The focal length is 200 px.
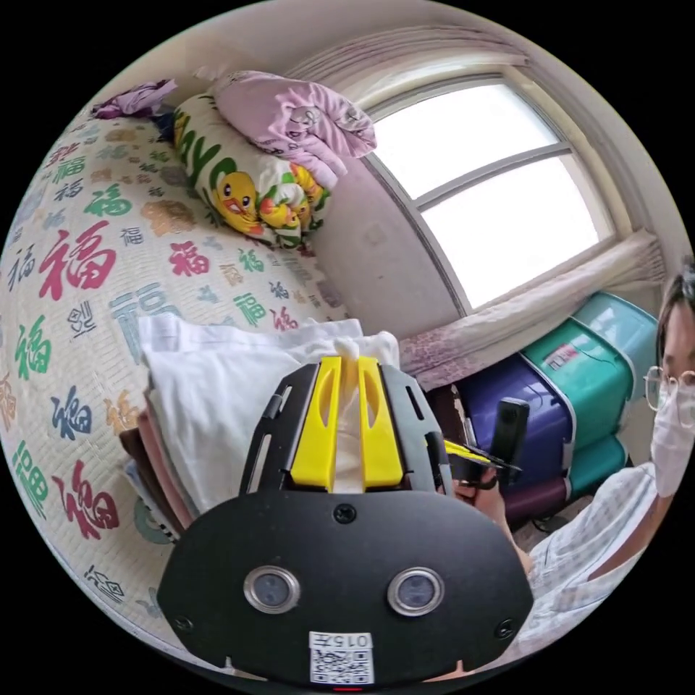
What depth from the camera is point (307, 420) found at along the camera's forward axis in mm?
80

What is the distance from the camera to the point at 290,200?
21.35 inches

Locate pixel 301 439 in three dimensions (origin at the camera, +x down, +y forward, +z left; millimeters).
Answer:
(32, 73, 19)

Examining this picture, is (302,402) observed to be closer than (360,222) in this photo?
Yes

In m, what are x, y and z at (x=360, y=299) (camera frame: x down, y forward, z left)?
(-0.284, 1.010, -0.049)

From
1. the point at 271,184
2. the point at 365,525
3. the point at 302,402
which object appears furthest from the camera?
the point at 271,184

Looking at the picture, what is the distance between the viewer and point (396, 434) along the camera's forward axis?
7.5 cm

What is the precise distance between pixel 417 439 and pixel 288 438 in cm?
5.0

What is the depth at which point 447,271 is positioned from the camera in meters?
0.846

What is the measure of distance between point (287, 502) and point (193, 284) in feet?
1.722

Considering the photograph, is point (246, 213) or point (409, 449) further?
point (246, 213)

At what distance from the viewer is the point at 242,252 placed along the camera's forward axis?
1.836ft

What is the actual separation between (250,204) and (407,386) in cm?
64.4

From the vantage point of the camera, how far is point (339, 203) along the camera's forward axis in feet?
2.652

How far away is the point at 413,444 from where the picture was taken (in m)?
0.070

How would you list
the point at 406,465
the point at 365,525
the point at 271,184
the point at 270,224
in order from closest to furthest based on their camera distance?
the point at 365,525
the point at 406,465
the point at 271,184
the point at 270,224

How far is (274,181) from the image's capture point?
0.414 meters

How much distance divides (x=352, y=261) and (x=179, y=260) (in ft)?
2.490

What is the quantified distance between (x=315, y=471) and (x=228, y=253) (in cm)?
67.0

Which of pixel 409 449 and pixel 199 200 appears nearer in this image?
pixel 409 449

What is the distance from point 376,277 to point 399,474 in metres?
0.980

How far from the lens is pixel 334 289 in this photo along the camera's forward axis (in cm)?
102.9

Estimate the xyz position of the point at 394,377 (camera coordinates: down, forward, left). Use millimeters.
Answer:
(11, 102, -22)
